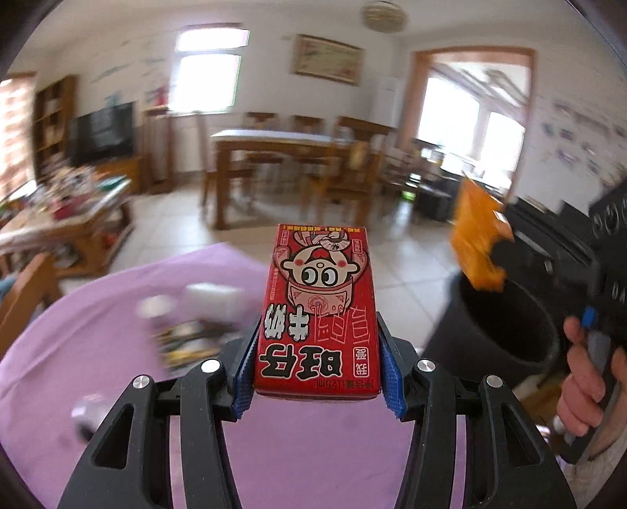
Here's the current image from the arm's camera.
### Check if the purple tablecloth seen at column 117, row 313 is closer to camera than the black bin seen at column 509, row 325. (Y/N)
Y

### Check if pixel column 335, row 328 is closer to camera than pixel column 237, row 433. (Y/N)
Y

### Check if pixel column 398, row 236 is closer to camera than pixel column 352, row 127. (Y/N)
N

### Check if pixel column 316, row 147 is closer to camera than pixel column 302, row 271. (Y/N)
N

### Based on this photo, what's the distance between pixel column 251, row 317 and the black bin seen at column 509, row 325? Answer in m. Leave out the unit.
0.557

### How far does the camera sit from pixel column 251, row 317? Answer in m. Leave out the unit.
0.282

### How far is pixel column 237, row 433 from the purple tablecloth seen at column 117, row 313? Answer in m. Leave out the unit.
0.213

